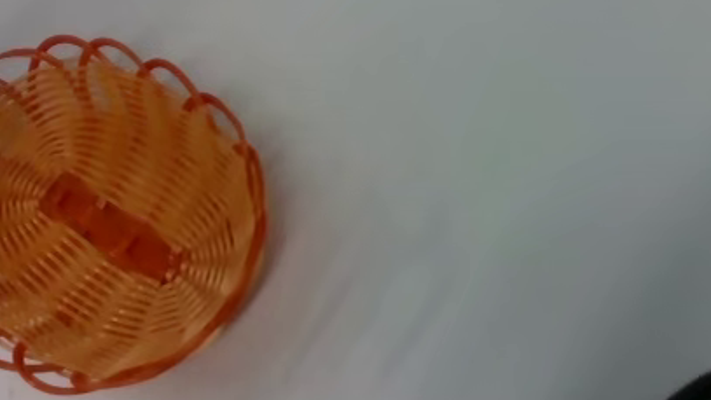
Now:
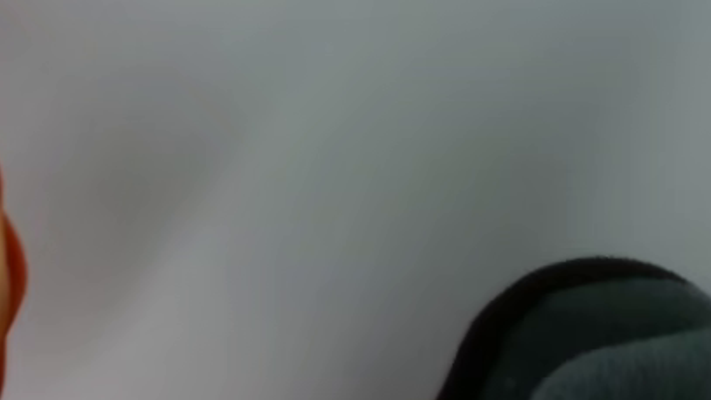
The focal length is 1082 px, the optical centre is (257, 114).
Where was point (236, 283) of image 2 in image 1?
[424, 353]
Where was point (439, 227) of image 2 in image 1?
[595, 313]
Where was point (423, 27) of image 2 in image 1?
[581, 144]
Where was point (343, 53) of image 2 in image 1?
[512, 165]
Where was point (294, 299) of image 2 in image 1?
[472, 368]
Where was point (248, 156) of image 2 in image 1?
[434, 248]
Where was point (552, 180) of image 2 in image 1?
[693, 276]
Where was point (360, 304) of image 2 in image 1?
[528, 374]
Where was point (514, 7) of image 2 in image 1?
[659, 129]
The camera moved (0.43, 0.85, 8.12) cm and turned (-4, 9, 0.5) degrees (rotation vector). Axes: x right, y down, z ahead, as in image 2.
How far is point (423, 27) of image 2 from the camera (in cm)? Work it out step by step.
Same point in image 1: (581, 144)
Lens distortion: small
With the camera's turn undone = (581, 144) rotated by (4, -9, -0.5) degrees = (403, 67)
Parallax in y = 67 - 27 = 40 px
Pixels from centre = 67 - 114 = -47 px
Depth = (focal length * move down - pixels from centre * move ahead) / parallax = (1082 * 0.85 - (-47) * 8.12) / 40 = (919.7 - (-381.64)) / 40 = 1301.34 / 40 = 32.5 cm
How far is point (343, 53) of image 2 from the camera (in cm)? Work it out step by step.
Same point in image 1: (512, 165)
Lens distortion: small
With the camera's turn undone = (512, 165) rotated by (4, -9, -0.5) degrees = (338, 88)
Parallax in y = 88 - 53 = 35 px
Pixels from centre = 88 - 114 = -26 px
Depth = (focal length * move down - pixels from centre * move ahead) / parallax = (1082 * 0.85 - (-26) * 8.12) / 35 = (919.7 - (-211.12)) / 35 = 1130.82 / 35 = 32.3 cm
